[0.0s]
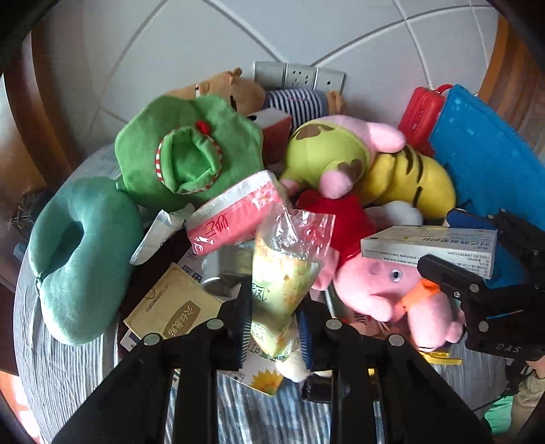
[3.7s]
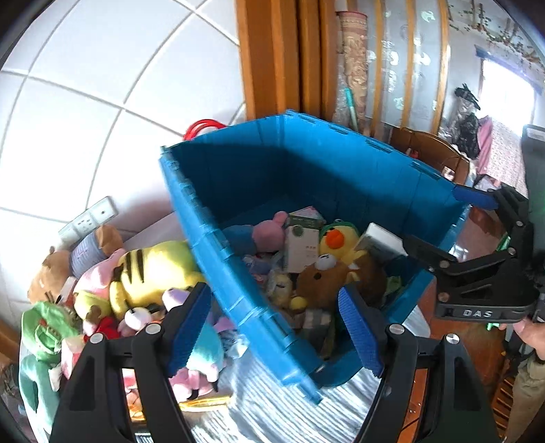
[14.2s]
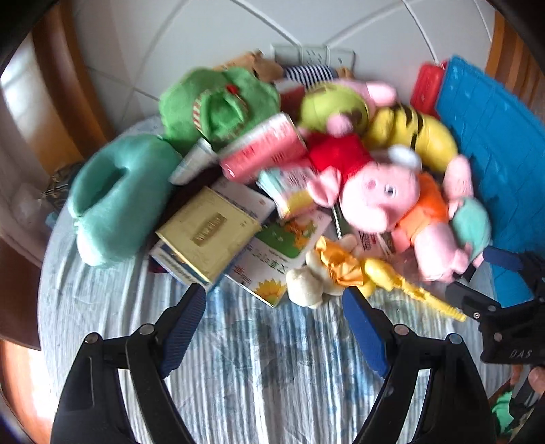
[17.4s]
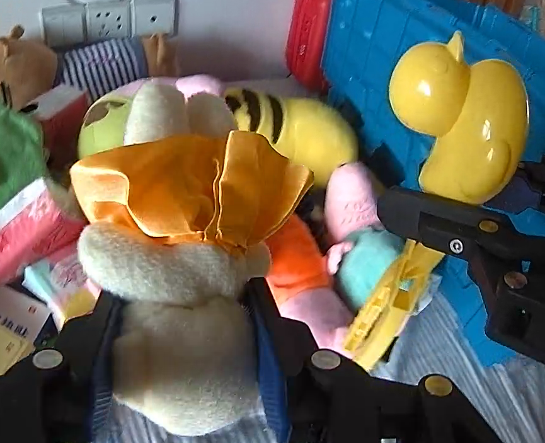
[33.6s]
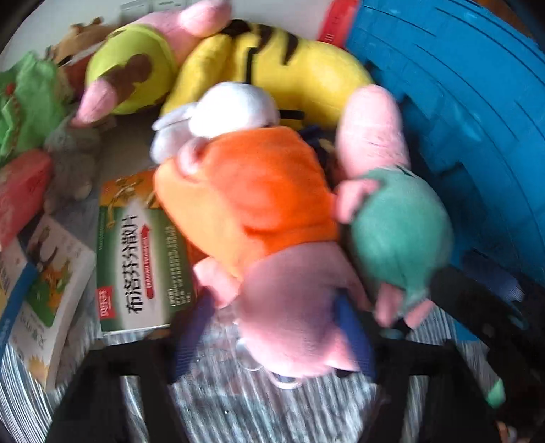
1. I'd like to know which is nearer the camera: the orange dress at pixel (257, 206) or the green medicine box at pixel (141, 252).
orange dress
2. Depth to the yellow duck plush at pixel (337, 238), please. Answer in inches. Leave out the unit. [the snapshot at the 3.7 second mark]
18.7
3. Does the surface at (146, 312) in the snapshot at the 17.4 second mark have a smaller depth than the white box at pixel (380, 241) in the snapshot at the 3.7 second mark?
Yes.
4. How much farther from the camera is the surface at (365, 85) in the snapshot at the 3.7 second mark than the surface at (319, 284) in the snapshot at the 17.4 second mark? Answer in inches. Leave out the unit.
22.4
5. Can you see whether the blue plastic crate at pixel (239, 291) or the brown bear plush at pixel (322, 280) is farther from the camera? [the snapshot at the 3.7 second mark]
brown bear plush
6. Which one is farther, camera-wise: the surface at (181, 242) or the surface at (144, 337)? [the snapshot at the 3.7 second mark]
surface at (181, 242)
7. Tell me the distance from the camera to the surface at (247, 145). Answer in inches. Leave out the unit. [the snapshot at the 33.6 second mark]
5.4
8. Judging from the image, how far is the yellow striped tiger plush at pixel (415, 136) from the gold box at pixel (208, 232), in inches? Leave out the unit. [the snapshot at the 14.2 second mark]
14.2
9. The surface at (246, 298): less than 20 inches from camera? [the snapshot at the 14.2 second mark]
Yes.
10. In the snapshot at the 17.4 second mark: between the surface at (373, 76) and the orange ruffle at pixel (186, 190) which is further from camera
surface at (373, 76)
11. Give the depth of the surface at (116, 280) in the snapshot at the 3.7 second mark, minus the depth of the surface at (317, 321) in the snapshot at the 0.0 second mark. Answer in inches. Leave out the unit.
11.7
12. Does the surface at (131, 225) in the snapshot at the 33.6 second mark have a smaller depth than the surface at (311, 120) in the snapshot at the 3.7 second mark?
Yes.
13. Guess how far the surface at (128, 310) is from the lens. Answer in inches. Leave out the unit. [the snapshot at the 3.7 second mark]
15.0
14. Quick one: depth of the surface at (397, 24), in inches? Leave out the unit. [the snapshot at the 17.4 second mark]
16.8
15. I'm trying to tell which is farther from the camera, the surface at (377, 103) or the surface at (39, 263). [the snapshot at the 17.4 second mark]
surface at (377, 103)
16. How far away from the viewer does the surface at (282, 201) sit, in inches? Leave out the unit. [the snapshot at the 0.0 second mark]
8.2
